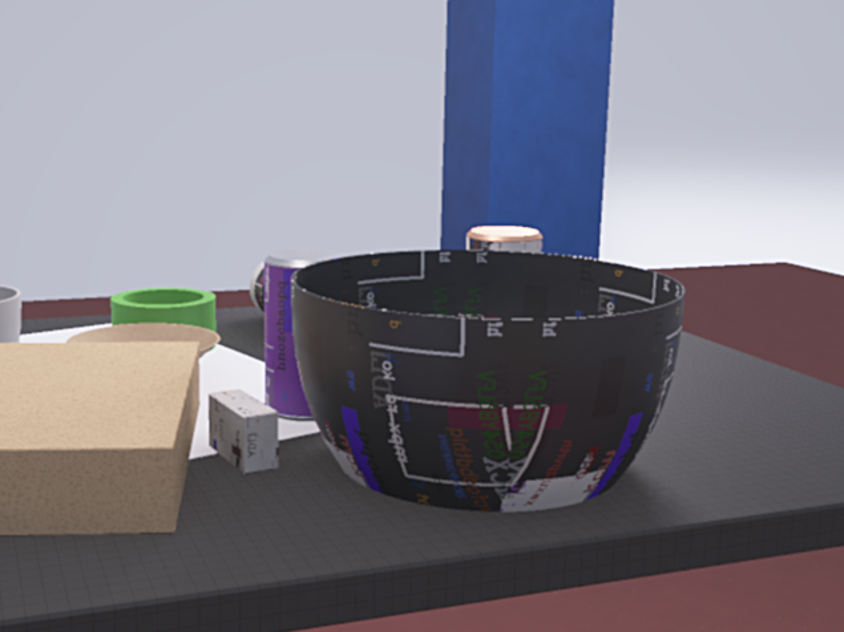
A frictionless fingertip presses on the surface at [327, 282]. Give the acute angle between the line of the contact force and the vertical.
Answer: 89°
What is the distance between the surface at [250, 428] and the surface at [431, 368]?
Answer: 153 mm
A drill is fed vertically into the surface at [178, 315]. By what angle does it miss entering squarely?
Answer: 90°
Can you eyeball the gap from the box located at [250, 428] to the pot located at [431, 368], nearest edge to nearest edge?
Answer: 20 mm
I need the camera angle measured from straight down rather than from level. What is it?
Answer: 78°
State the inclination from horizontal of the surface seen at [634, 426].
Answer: 72°
